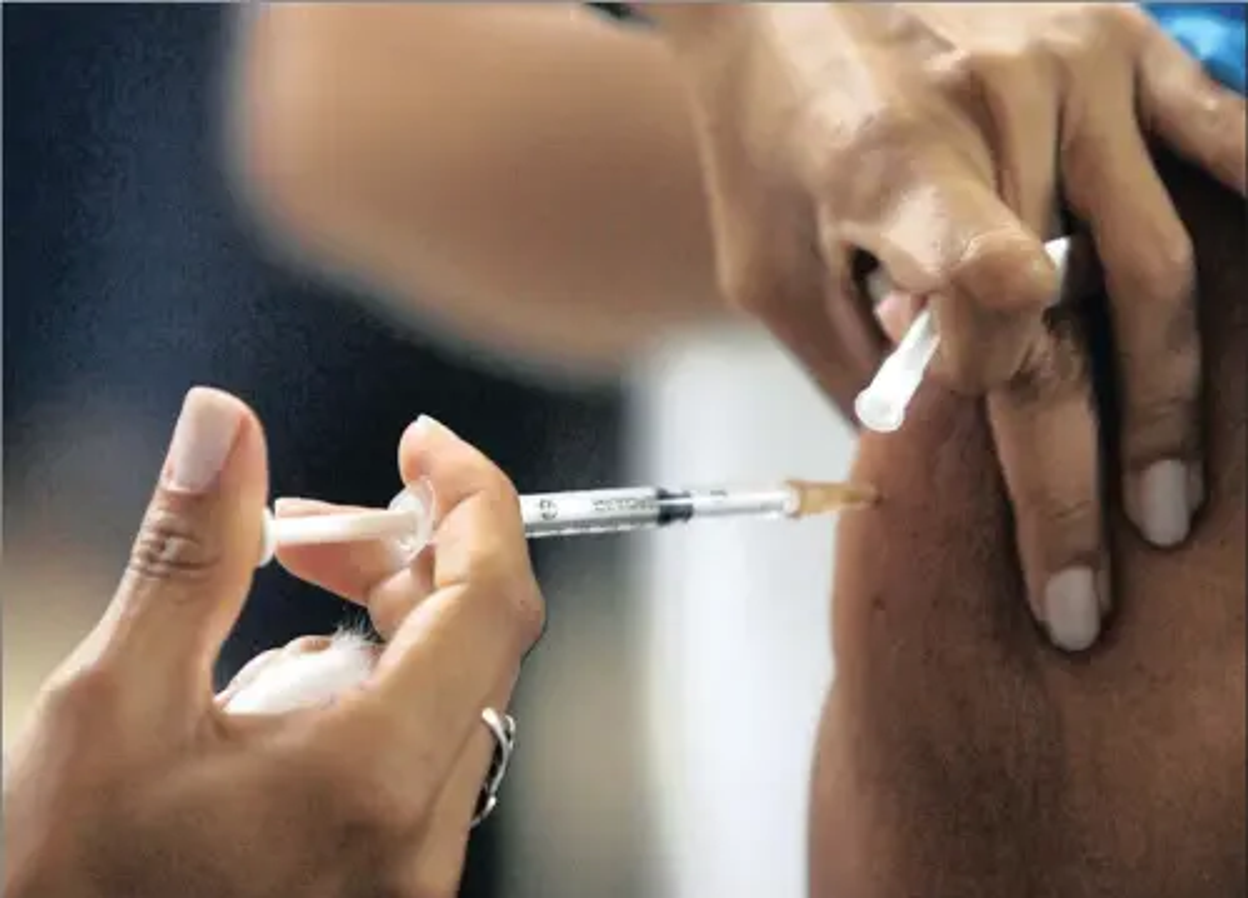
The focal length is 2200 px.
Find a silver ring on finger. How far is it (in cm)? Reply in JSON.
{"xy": [496, 761], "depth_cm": 39.5}
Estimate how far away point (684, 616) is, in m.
0.505
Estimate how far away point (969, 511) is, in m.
0.509
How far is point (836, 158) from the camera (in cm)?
49.6
